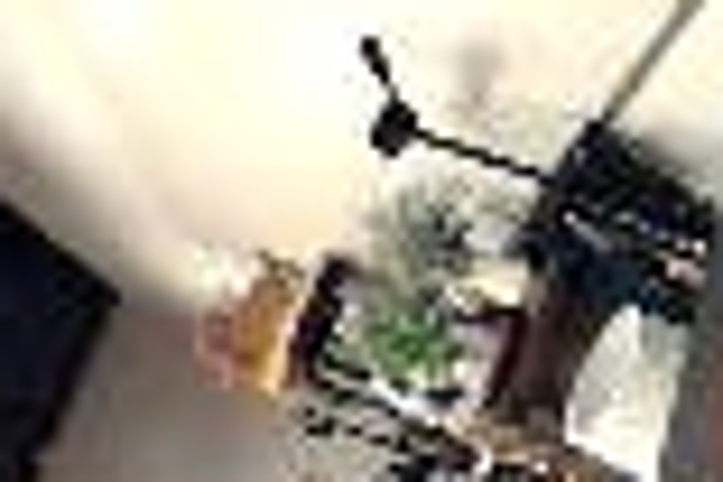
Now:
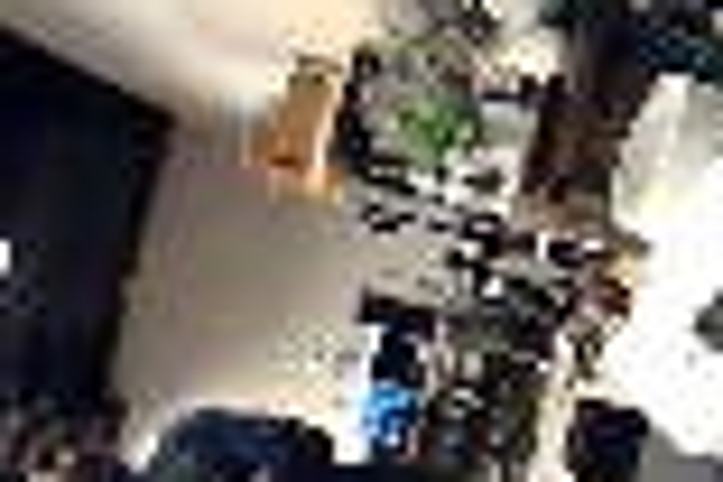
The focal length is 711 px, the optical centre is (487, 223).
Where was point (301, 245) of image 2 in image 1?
[230, 452]
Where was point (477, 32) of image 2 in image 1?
[451, 257]
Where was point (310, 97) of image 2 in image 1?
[272, 297]
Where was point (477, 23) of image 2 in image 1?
[453, 249]
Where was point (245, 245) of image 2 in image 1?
[173, 446]
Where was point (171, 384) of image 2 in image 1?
out of view
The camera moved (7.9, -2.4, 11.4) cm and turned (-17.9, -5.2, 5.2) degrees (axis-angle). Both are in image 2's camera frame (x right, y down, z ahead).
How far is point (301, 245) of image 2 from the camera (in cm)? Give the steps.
Match in image 1: (230, 452)
Lens distortion: too large to triangulate
Depth by eye ≈ 719.7 cm
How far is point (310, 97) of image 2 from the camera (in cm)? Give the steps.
Match in image 1: (272, 297)
Lens distortion: small
With the camera's turn undone = (272, 297) rotated by (17.9, 5.2, -5.2) degrees = (336, 90)
Shift in x = 336 - 310 = 26 px
Pixels from centre = 336 - 487 = -151 px
Depth = (focal length × move right - pixels from centre × move ahead) / shift = (711 × 7.9 - (-151) × 11.4) / 26 = (5616.9 - (-1721.4)) / 26 = 7338.3 / 26 = 282.2 cm
